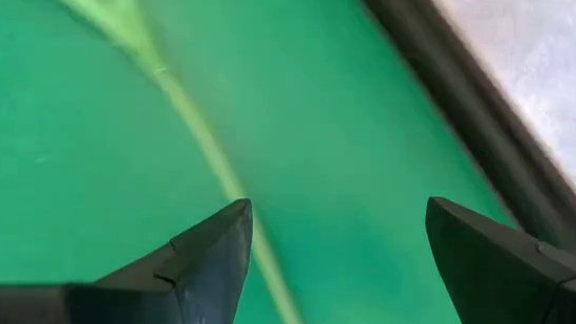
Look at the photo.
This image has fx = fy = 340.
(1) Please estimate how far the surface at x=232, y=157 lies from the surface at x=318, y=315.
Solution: 0.076 metres
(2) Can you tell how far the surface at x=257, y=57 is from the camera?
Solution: 0.157 metres
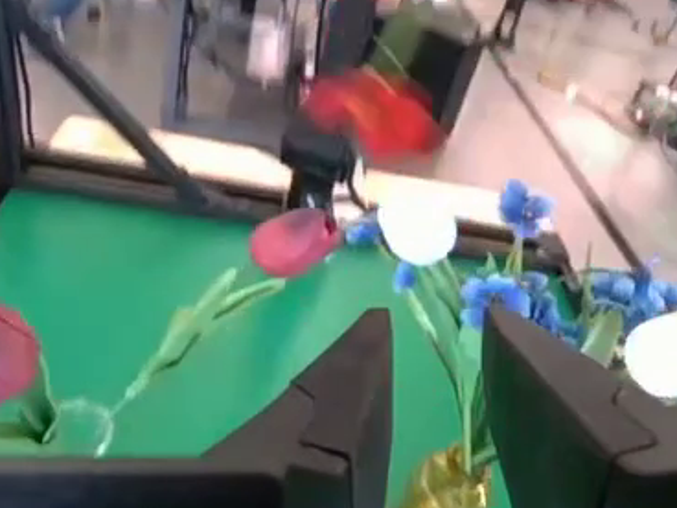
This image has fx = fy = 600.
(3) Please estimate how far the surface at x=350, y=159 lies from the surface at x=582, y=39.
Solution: 5.051 metres
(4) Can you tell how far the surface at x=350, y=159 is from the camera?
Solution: 0.691 metres
